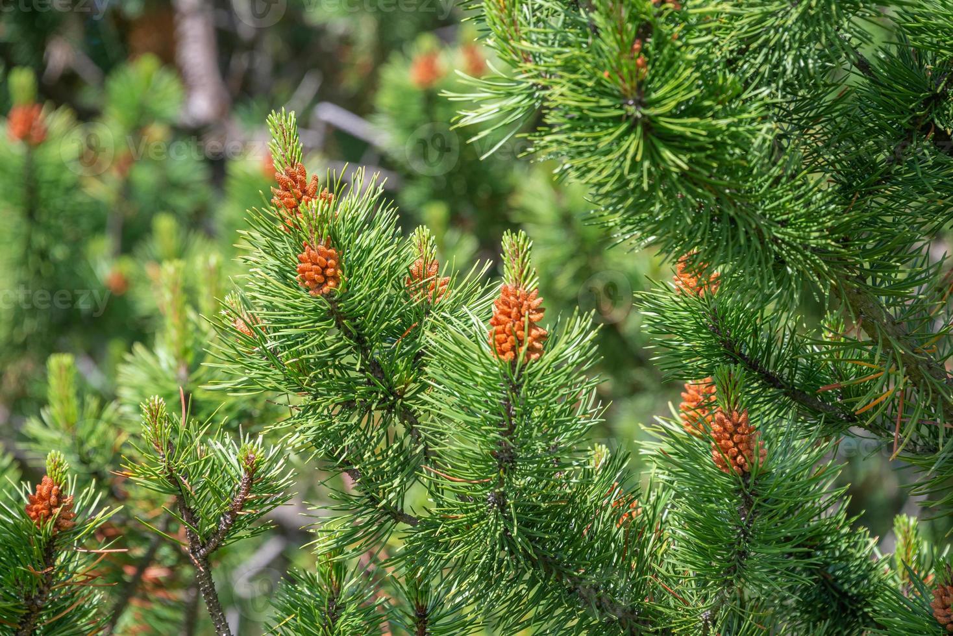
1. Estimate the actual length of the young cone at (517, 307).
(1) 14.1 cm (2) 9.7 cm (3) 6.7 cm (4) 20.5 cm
3
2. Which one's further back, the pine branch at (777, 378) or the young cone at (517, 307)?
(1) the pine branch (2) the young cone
1
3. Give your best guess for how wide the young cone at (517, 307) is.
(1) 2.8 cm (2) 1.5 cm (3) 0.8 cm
1
